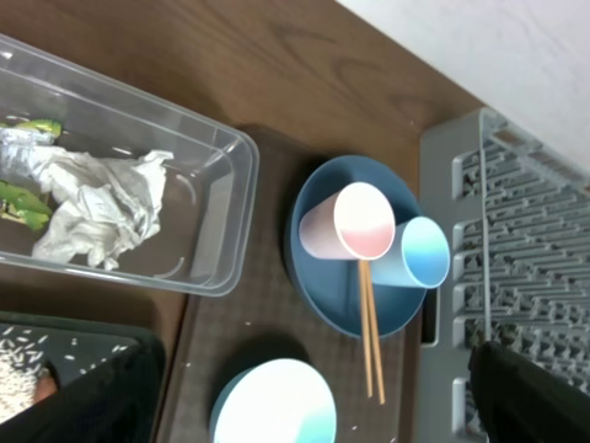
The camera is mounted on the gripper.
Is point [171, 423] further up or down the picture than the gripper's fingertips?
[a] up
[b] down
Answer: b
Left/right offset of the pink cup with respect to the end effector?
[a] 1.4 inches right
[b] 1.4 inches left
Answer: a
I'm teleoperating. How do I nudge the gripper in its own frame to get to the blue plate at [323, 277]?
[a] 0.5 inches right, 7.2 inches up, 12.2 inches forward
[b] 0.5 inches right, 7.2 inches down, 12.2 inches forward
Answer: b
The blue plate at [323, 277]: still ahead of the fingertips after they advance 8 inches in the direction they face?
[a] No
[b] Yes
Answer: b
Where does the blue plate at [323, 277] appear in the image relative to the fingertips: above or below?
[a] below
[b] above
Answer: b
